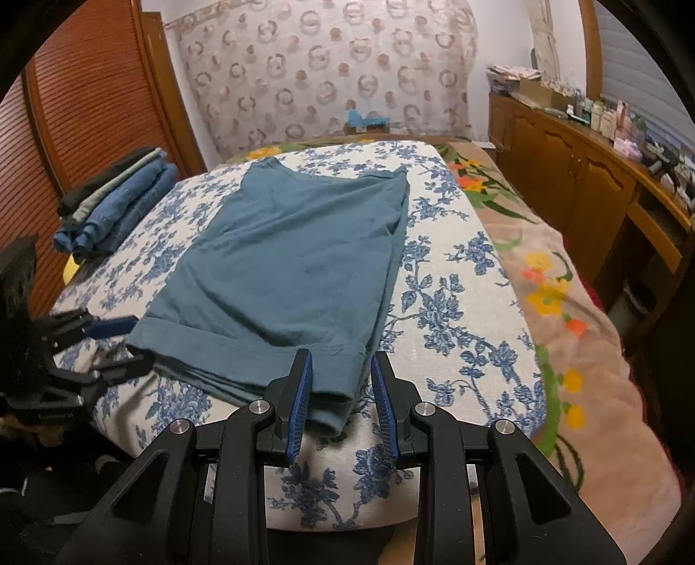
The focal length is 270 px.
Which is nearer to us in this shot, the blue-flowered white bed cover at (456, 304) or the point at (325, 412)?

point at (325, 412)

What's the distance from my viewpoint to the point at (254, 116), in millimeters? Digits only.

1809

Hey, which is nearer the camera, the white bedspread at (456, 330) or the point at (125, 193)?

white bedspread at (456, 330)

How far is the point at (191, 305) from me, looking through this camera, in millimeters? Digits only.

198

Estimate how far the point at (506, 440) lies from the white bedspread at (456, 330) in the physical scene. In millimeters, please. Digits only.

114

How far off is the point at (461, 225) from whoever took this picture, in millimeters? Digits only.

236

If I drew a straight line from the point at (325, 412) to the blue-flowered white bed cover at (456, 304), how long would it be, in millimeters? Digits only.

117

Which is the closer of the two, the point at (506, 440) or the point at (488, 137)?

point at (506, 440)

